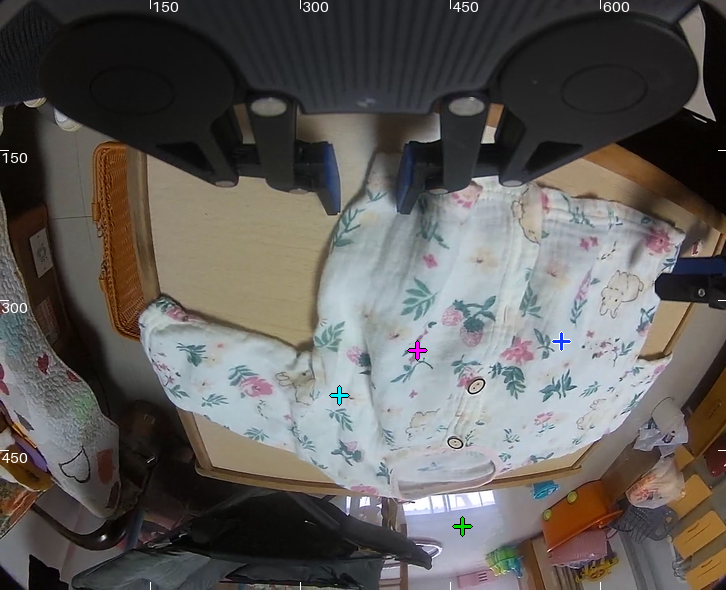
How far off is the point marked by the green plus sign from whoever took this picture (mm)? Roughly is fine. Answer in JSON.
{"estimate_mm": 1599}
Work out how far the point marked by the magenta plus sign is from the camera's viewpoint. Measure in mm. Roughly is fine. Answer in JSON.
{"estimate_mm": 206}
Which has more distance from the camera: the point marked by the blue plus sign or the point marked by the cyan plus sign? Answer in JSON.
{"estimate": "point marked by the cyan plus sign"}
